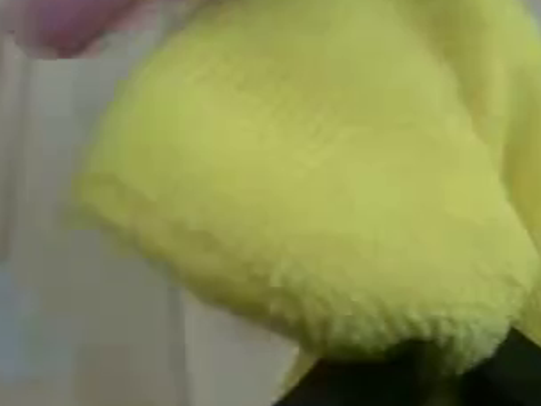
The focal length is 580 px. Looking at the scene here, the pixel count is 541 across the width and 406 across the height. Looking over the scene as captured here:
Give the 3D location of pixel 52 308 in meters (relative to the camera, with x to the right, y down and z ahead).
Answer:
(-0.078, 0.039, 0.224)

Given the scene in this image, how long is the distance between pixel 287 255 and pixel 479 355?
2.8cm

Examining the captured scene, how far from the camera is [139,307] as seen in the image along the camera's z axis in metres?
0.24

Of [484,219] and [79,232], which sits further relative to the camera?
[79,232]

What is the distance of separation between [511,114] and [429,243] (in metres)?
0.03

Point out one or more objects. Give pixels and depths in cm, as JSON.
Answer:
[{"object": "yellow microfiber cloth", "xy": [319, 155], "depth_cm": 8.2}]

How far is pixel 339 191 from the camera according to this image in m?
0.08

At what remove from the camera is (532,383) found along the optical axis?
0.06m

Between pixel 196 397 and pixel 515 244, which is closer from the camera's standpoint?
pixel 515 244

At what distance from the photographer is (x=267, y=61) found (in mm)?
87

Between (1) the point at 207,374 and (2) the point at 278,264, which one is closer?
(2) the point at 278,264

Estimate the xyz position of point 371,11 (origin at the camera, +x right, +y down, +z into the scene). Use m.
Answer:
(0.016, -0.030, 0.091)

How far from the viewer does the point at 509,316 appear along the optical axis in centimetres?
7.4

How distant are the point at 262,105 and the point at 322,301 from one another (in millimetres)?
30

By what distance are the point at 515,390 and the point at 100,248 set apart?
0.20 m

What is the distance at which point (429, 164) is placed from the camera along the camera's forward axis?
0.269ft

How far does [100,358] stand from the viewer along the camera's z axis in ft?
0.73

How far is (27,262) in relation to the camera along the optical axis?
228 millimetres
